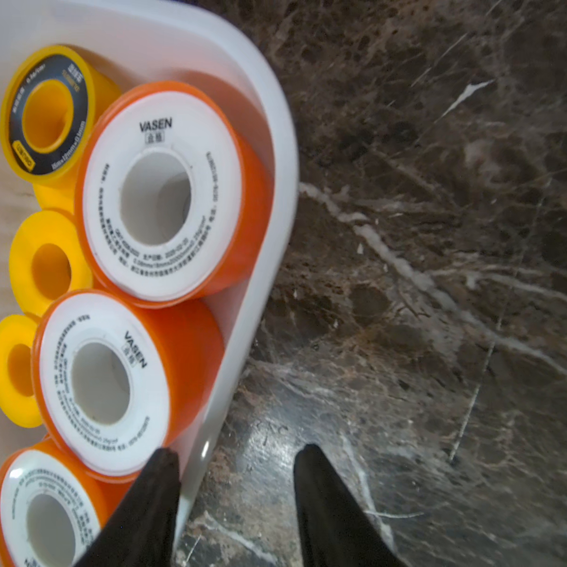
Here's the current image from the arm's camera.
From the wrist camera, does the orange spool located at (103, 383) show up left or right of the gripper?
Left

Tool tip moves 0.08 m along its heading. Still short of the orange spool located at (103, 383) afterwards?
No

